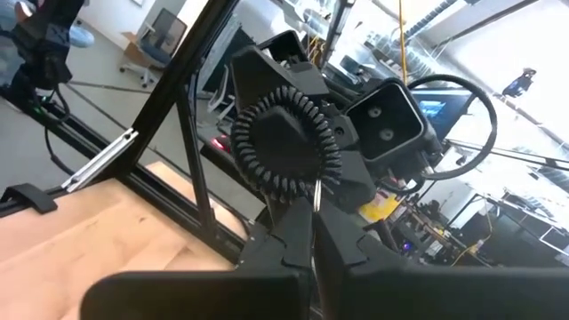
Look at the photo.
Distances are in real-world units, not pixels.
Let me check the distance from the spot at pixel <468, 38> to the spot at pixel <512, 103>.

1.01 m.

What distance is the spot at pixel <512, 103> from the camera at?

3.65 m.

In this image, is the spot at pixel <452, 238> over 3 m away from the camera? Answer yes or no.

Yes.

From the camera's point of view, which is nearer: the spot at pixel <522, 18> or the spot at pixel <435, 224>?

The spot at pixel <522, 18>.

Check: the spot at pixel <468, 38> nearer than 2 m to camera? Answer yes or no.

No.

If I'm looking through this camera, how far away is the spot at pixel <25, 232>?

0.37 m.

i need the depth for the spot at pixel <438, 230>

4.41 m.

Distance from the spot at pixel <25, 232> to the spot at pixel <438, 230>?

4.98 m.

